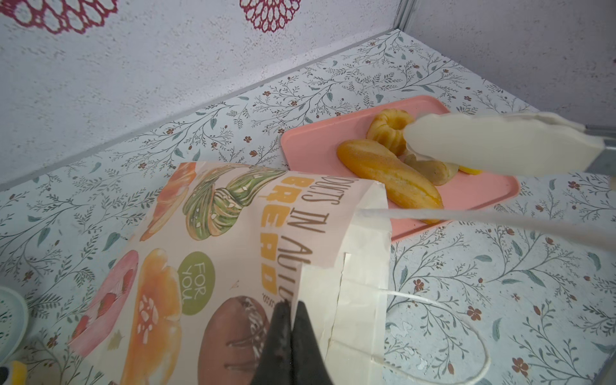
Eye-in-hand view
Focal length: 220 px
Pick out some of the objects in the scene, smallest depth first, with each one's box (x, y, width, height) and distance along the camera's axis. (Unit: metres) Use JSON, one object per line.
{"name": "brown bread roll", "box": [337, 139, 106, 70], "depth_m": 0.373}
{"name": "pink tray", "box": [281, 96, 239, 145], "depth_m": 0.441}

